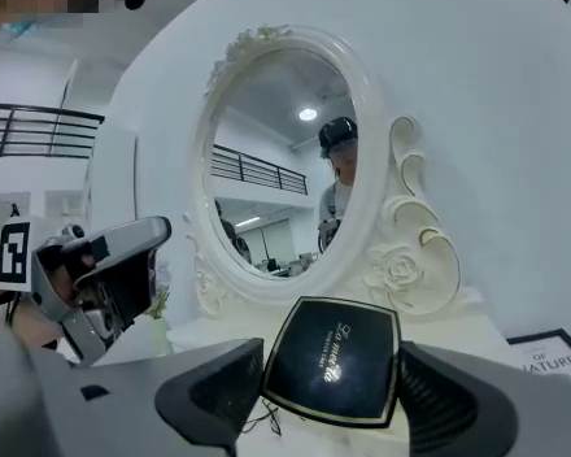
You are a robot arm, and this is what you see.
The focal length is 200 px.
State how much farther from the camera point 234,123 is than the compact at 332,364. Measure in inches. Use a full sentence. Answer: Measured from the camera, point 234,123 sits behind the compact at 332,364 by 18.6 inches.
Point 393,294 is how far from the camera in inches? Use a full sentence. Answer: As far as I can tell, point 393,294 is 10.4 inches from the camera.
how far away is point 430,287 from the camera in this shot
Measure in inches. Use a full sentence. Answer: The depth of point 430,287 is 9.2 inches.
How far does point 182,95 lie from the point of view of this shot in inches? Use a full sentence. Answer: The distance between the lens and point 182,95 is 27.4 inches.
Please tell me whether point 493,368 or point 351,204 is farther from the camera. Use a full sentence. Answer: Out of point 493,368 and point 351,204, the one further from the camera is point 351,204.
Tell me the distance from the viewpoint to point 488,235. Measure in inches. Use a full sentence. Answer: The estimated depth of point 488,235 from the camera is 7.9 inches.
